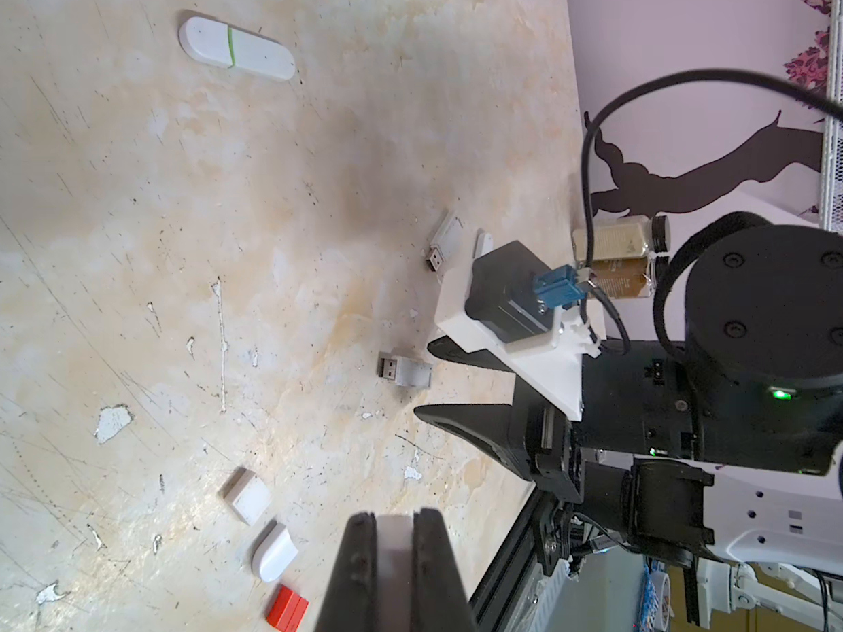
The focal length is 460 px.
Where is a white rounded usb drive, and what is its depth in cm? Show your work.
Pixel: (215, 43)
Edge pixels: (179, 31), (295, 70)
Size in pixels = √((295 − 179)² + (70 − 31)²) = 122 px
Real size ≈ 6.0 cm
Distance from the camera = focal length × real size ÷ size in pixels = 460 × 6.0 ÷ 122 = 22.6 cm
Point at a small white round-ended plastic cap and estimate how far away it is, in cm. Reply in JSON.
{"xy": [274, 553], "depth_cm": 22.3}
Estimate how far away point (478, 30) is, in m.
0.42
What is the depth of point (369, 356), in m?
0.29
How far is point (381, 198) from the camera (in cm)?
30.6
